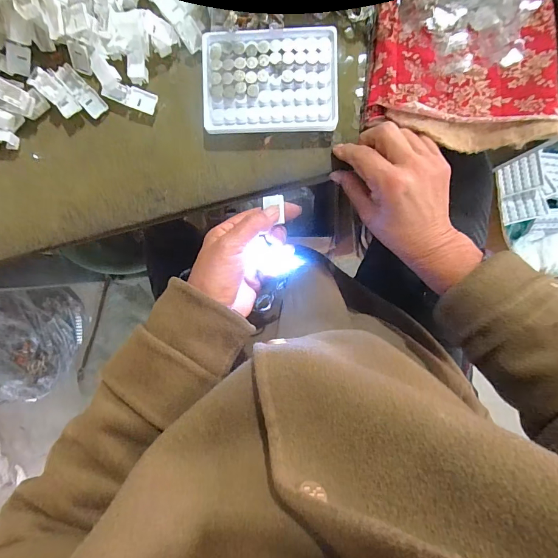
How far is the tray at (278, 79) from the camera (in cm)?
33.1
